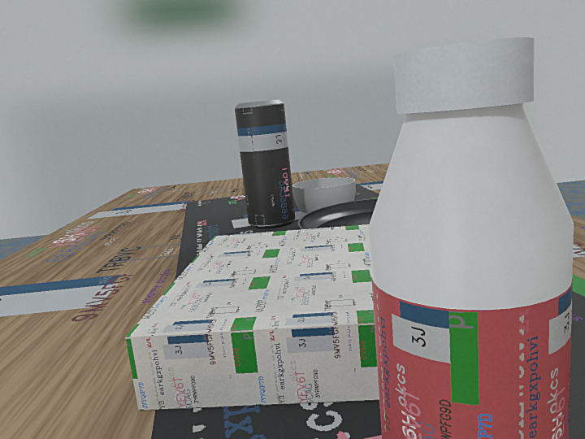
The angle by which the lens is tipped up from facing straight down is 77°.
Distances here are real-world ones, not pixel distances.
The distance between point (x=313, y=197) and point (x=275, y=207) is 6.9 cm.
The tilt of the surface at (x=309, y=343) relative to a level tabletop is 90°.
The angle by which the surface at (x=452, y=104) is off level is 90°.
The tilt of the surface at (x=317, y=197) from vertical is 5°.
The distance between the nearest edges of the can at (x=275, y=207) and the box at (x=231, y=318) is 15.8 cm.
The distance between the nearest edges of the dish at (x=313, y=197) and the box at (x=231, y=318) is 21.4 cm.
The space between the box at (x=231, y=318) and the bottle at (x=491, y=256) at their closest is 4.3 cm.
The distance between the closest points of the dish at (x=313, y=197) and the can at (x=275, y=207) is 2.6 cm.
